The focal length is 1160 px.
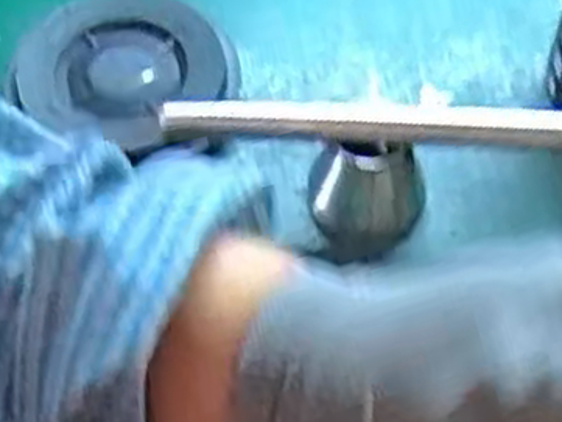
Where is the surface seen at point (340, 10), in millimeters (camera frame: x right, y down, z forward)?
(36, -120, 687)

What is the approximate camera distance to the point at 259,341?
0.976 feet

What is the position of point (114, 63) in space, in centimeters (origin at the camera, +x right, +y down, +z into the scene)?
(-9.1, -8.2, 64.3)

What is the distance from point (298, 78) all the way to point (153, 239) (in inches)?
14.36

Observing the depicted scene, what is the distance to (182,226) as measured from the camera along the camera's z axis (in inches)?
12.06

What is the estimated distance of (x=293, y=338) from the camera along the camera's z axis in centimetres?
29.4

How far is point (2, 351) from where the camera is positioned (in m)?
0.321

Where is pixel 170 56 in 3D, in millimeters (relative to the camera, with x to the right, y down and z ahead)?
(-60, -85, 640)

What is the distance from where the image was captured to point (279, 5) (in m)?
0.689

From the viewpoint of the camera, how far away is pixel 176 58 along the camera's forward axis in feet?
2.100

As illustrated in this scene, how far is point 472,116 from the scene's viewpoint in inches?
21.69

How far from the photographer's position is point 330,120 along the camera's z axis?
55.6 centimetres

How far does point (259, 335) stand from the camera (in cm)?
29.8
